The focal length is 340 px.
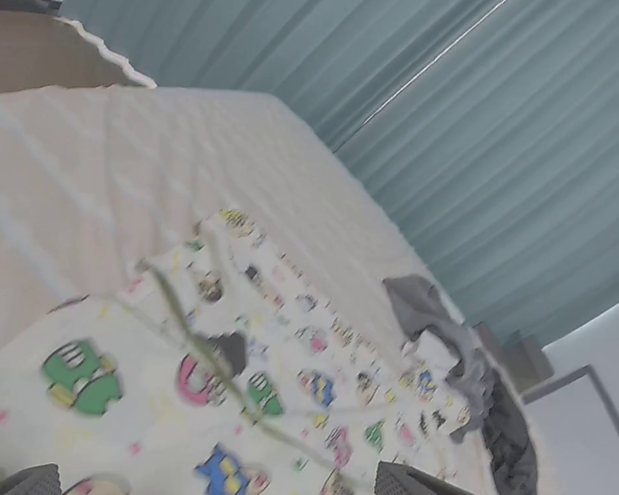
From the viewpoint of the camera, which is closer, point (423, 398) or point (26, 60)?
point (423, 398)

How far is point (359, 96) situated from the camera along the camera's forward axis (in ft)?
4.977

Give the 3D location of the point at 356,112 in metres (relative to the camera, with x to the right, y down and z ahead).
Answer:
(0.226, -0.607, 1.546)

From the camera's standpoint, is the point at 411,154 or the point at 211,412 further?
the point at 411,154

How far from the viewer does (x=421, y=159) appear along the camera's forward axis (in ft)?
5.216

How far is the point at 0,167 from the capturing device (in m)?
0.198

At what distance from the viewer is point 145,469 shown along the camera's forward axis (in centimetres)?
15.2

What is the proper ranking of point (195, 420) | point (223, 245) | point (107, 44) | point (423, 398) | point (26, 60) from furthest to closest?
1. point (107, 44)
2. point (26, 60)
3. point (423, 398)
4. point (223, 245)
5. point (195, 420)

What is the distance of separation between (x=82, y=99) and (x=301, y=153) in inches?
27.34

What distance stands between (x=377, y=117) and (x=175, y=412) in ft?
5.157

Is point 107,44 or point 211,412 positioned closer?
point 211,412

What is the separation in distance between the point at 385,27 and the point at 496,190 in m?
0.865

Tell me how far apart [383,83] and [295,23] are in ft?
1.516

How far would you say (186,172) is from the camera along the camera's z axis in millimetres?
420

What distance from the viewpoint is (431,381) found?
1.820 feet

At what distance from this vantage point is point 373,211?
125.9 cm

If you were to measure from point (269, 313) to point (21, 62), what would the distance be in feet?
4.897

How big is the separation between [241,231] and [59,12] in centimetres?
208.0

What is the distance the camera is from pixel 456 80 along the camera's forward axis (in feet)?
4.696

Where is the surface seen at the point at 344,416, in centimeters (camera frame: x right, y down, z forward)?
(4.3, 17.3, 33.3)

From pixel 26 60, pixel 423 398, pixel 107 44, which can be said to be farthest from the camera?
pixel 107 44

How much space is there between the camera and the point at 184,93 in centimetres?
63.0

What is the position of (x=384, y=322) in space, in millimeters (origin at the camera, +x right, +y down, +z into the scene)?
(144, 137, 642)
